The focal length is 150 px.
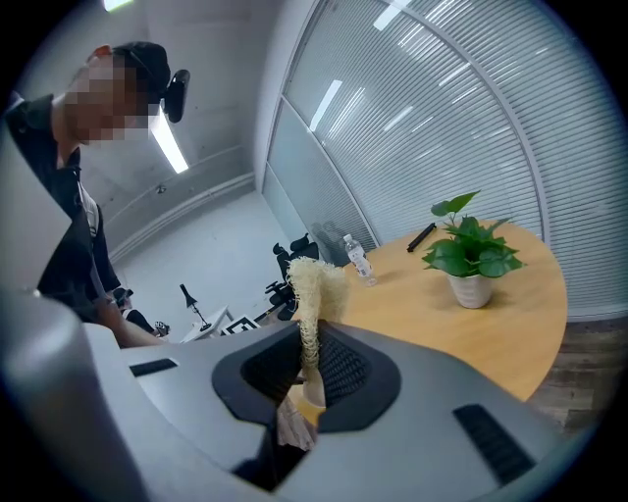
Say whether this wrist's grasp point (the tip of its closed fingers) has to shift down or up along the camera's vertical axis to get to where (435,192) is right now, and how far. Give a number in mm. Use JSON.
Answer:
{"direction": "up", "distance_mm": 348}

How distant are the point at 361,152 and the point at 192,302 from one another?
6.541 ft

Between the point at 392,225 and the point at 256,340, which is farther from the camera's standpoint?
the point at 392,225

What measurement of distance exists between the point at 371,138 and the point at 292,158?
109.9 centimetres

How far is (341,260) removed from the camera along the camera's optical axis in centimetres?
191.4

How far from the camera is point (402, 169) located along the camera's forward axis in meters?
0.72

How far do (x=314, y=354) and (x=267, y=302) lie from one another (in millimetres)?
3395

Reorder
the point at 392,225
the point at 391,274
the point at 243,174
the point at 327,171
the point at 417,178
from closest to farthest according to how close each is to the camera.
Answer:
1. the point at 391,274
2. the point at 417,178
3. the point at 392,225
4. the point at 327,171
5. the point at 243,174

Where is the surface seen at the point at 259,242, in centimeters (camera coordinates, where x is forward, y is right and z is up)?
(326.5, -124.1, 12.0)

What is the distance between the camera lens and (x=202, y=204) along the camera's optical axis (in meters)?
2.89

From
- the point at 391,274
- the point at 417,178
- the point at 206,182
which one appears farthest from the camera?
the point at 206,182

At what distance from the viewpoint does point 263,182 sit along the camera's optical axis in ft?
9.45

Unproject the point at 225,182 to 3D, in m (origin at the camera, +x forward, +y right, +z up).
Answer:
(2.854, -1.976, 1.456)

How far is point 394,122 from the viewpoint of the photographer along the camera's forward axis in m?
0.59

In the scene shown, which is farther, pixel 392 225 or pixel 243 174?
pixel 243 174

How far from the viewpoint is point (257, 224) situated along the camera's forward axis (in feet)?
10.87

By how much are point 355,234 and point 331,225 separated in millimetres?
369

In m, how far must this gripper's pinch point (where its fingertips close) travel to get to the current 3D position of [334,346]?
0.04

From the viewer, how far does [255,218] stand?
331.7 centimetres

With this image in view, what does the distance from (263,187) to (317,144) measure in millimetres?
2263

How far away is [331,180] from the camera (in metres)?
1.29

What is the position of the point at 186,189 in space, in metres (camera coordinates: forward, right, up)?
(2.419, -2.667, 1.227)

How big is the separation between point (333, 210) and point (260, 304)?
266.8cm

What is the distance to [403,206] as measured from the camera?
0.84 m

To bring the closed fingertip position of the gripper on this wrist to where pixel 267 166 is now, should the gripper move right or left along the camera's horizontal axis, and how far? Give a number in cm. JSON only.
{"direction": "left", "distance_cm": 78.8}

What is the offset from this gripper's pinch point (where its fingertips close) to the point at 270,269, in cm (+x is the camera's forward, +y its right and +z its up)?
(314.0, -97.5, -43.1)
